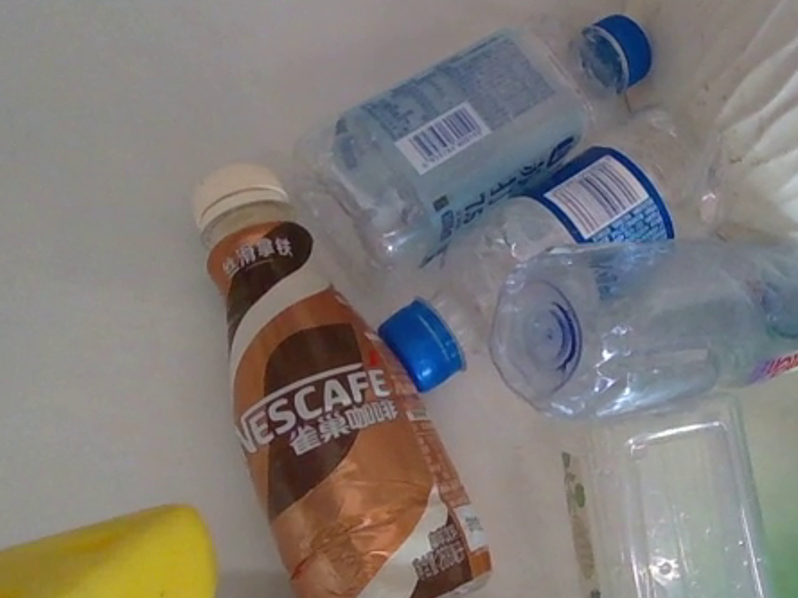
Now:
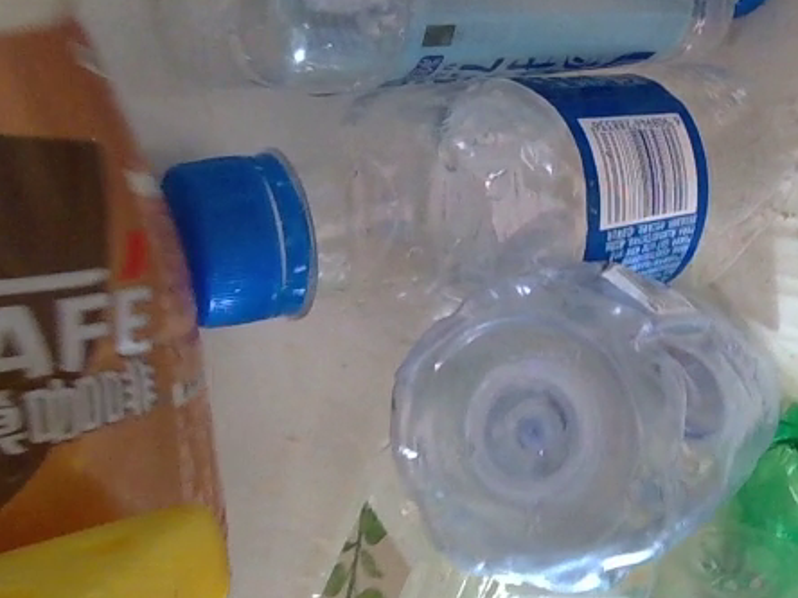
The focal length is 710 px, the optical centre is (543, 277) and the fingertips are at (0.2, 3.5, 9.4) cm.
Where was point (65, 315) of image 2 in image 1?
[350, 380]
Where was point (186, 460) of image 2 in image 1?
[422, 445]
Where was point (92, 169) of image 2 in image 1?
[351, 332]
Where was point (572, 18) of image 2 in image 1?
[503, 154]
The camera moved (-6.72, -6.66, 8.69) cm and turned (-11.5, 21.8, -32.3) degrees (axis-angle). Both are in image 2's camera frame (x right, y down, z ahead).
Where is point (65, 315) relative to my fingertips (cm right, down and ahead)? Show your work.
Match in image 1: (350, 380)
Lens distortion: small
Without the rotation = (350, 380) rotated by (11.5, -21.8, 32.3) degrees = (31, 17)
Shift in y = 17 - 315 = -298 px
Pixels from centre = 17 - 277 = -260 px
Depth = (focal length * move down - pixels from centre * move ahead) / shift = (710 * (-6.66) - (-260) * 8.69) / (-298) = (-4728.6 - (-2259.4)) / (-298) = -2469.2 / (-298) = 8.3 cm
Right of the camera = (x - centre x) * depth / focal length = (65 - 543) * 8.3 / 710 = -5.6 cm
Down from the camera = (y - centre y) * depth / focal length = (315 - 277) * 8.3 / 710 = 0.4 cm
Offset = (right, down, depth) - fingertips = (-5.6, 0.4, 8.3) - (0.2, 3.5, 9.4) = (-5.8, -3.1, -1.1) cm
Between the fingers? no
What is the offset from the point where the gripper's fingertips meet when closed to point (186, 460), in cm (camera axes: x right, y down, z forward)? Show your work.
Match in image 1: (422, 445)
Lens distortion: small
Without the rotation = (422, 445) rotated by (11.5, -21.8, 32.3) degrees = (83, 134)
Shift in y = 134 - 460 = -326 px
Pixels from centre = 134 - 277 = -143 px
Depth = (focal length * move down - pixels from centre * move ahead) / shift = (710 * (-6.66) - (-143) * 8.69) / (-326) = (-4728.6 - (-1242.67)) / (-326) = -3485.93 / (-326) = 10.7 cm
Right of the camera = (x - centre x) * depth / focal length = (186 - 543) * 10.7 / 710 = -5.4 cm
Down from the camera = (y - centre y) * depth / focal length = (460 - 277) * 10.7 / 710 = 2.8 cm
Offset = (right, down, depth) - fingertips = (-5.4, 2.8, 10.7) - (0.2, 3.5, 9.4) = (-5.6, -0.7, 1.3) cm
Between the fingers? no
